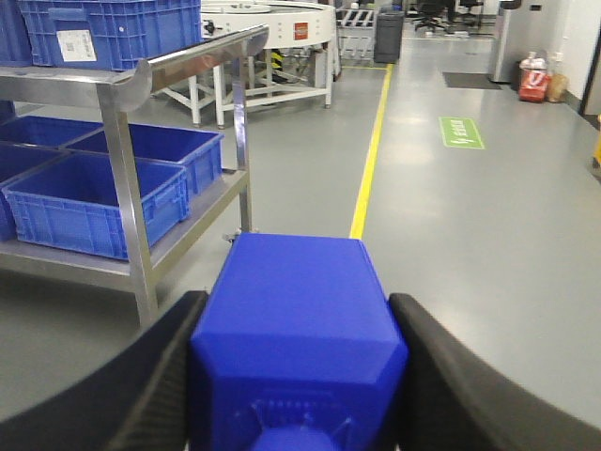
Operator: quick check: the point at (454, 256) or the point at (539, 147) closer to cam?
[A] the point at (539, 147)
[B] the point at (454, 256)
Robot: B
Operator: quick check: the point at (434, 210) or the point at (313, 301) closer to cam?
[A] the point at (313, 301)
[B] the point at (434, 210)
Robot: A
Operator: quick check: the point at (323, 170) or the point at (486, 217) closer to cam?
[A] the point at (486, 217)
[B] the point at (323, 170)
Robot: A
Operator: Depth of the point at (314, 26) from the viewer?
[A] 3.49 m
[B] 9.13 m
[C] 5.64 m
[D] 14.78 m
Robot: A
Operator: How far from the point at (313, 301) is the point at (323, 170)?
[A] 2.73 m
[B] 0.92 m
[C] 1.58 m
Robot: A
